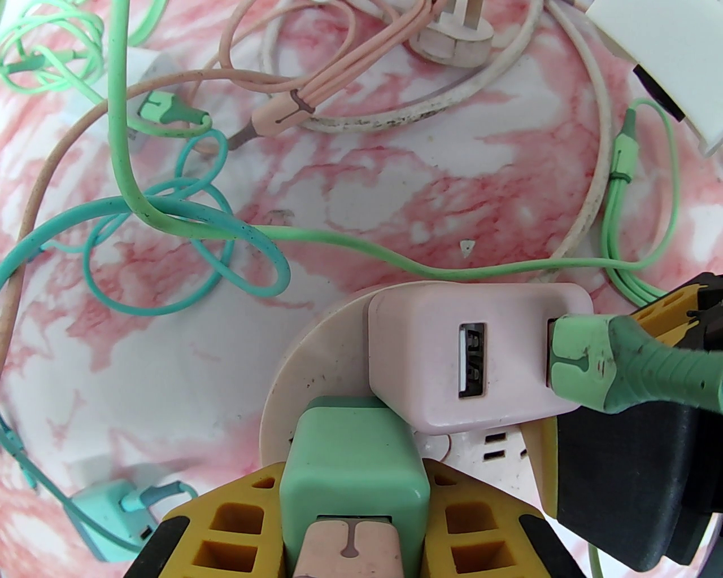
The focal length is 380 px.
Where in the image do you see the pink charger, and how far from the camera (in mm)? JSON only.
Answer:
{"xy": [452, 350], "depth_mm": 58}

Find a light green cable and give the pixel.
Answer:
[367, 248]

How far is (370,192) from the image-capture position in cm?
14.6

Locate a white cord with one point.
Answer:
(600, 170)

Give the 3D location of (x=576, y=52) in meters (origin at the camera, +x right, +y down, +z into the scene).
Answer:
(0.120, -0.126, 0.140)

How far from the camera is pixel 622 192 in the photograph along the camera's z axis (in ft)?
0.440

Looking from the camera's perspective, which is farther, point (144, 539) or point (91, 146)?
point (91, 146)

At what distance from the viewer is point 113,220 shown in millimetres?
131

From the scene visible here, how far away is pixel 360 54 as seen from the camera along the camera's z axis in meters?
0.114

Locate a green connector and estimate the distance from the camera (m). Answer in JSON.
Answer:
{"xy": [587, 355], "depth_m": 0.051}

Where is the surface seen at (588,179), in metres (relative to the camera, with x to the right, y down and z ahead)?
(0.107, -0.049, 0.139)

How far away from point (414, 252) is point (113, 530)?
7.44 inches

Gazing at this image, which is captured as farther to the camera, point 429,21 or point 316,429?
point 429,21

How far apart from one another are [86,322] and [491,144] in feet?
0.676

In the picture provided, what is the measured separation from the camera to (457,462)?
0.106 metres

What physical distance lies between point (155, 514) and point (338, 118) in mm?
208

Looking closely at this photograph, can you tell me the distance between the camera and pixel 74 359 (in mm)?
155

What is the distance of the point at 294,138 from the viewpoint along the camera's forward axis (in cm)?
14.9

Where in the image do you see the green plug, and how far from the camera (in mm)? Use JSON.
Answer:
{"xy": [344, 440], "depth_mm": 68}

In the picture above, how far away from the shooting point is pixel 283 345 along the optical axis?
14.7 centimetres

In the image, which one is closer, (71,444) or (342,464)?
(342,464)

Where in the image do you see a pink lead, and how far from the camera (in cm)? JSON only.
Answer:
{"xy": [350, 544], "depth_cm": 4.7}

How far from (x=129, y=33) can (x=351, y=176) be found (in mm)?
182
